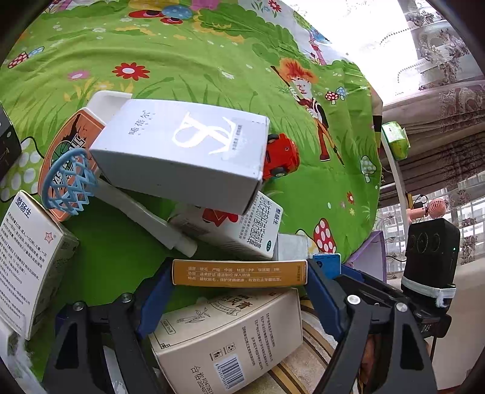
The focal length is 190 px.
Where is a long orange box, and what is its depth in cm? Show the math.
Location: (239, 268)
Opposite edges: (239, 261), (239, 288)
Span in pixels = 288 - 261 = 27 px
True span ≈ 1.5 cm
Depth = focal length · true span / span in pixels = 190 · 1.5 / 27 = 10.6 cm
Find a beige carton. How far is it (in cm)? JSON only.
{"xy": [227, 336], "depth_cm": 7.9}
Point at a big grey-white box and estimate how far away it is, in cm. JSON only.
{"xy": [182, 151], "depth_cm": 6.9}
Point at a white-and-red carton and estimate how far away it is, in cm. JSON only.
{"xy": [242, 232], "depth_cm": 11.3}
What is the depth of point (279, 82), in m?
0.275
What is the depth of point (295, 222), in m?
0.206
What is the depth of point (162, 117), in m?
0.075
